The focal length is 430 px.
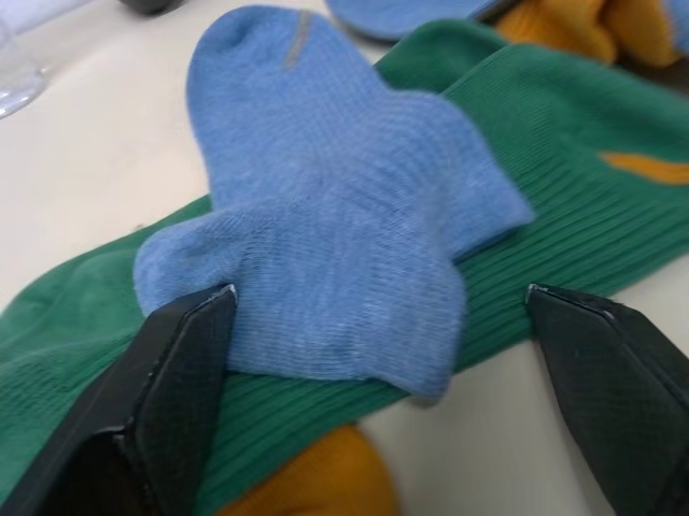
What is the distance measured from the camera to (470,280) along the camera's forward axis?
3.99 inches

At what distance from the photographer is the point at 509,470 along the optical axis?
82 millimetres

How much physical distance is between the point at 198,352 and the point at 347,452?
0.122 feet

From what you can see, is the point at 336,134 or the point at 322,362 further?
the point at 336,134

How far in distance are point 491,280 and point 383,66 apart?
3.65 inches

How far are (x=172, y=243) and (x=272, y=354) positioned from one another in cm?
3.5

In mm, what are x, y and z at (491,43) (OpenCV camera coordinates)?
(48, -69, 139)

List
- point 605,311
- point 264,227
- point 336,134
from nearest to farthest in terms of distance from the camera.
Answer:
1. point 605,311
2. point 264,227
3. point 336,134

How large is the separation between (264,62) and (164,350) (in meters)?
0.153

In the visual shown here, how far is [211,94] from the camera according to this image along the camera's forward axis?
18.3 cm

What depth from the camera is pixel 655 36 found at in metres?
0.114

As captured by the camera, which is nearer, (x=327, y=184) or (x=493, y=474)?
(x=493, y=474)

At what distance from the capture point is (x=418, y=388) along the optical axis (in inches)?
3.52

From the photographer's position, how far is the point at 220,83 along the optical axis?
0.606ft

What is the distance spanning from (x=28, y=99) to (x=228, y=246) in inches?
10.35

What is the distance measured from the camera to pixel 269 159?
0.462ft

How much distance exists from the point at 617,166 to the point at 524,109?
2.9 centimetres

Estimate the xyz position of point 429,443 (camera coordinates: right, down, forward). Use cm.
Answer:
(1.8, 4.0, 8.9)

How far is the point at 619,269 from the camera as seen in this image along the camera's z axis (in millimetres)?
97

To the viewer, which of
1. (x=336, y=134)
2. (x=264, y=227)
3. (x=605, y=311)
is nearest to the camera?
(x=605, y=311)

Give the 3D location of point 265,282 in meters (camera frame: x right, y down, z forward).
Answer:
(-0.019, 0.007, 0.103)

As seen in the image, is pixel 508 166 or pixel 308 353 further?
pixel 508 166

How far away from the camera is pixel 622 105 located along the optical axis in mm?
115
